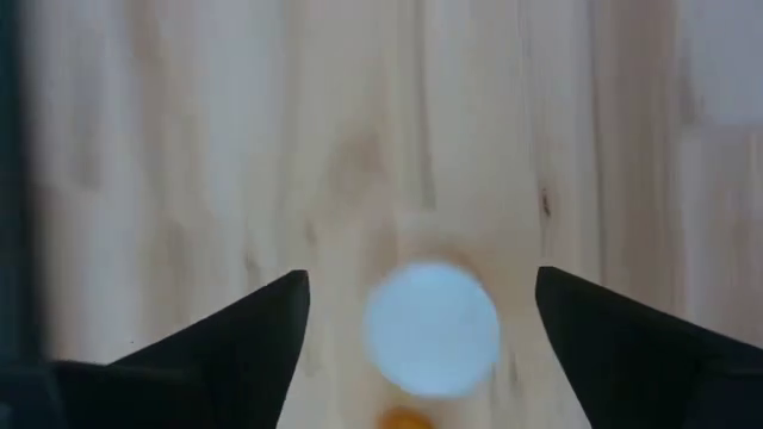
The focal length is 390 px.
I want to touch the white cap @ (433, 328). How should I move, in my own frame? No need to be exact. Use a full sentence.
In the end effector's own frame, reaching the white cap @ (433, 328) takes a move of 1 inch right, 3 inches down and 3 inches forward.
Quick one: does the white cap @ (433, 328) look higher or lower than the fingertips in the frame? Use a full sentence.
The white cap @ (433, 328) is lower in the frame.
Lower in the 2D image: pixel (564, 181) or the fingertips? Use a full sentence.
In the 2D image, the fingertips appear lower than pixel (564, 181).
